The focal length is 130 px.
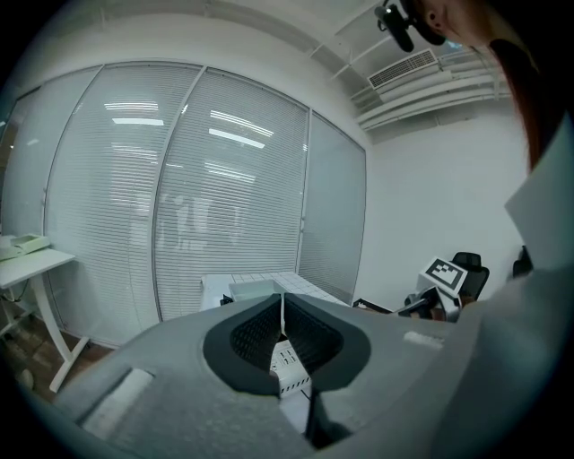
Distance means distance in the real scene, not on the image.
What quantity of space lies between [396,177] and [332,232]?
3.831ft

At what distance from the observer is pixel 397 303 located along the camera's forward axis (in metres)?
1.159

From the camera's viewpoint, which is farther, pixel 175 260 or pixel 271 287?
pixel 175 260

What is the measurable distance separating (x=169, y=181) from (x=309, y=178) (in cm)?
104.5

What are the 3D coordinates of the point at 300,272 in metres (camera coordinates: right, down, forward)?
(0.120, 0.392, 1.116)

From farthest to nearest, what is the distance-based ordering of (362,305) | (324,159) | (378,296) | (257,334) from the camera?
(362,305), (378,296), (324,159), (257,334)

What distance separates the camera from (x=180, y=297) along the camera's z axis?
0.700 metres

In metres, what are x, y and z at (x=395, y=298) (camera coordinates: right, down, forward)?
(1.260, 0.815, 1.194)

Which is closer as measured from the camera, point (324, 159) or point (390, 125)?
point (324, 159)

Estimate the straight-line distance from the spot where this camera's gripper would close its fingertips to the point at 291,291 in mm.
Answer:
605

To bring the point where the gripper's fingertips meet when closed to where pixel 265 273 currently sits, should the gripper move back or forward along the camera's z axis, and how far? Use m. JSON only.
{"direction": "forward", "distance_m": 0.770}

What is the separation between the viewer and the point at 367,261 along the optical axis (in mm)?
1537

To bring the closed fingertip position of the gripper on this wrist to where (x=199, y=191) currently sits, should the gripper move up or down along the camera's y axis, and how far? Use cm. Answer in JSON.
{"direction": "up", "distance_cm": 27.6}

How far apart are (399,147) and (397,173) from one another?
39.3 cm

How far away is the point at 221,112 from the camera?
2.467 feet

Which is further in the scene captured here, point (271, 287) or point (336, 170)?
point (336, 170)

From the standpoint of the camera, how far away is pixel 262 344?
7.4 centimetres

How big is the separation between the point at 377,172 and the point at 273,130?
1.512 metres

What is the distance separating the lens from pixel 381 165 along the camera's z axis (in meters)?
1.543

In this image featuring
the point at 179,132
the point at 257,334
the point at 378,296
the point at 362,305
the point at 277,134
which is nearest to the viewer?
the point at 257,334

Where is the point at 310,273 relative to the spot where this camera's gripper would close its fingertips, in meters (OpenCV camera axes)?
(0.216, 0.370, 1.065)

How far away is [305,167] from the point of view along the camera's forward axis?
1.108m

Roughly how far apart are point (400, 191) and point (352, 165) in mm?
672

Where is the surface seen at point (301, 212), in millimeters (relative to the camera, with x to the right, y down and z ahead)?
(131, -126, 1105)

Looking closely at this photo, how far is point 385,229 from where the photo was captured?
1.449m

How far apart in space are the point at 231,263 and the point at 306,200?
754 mm

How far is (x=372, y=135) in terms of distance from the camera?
1653 millimetres
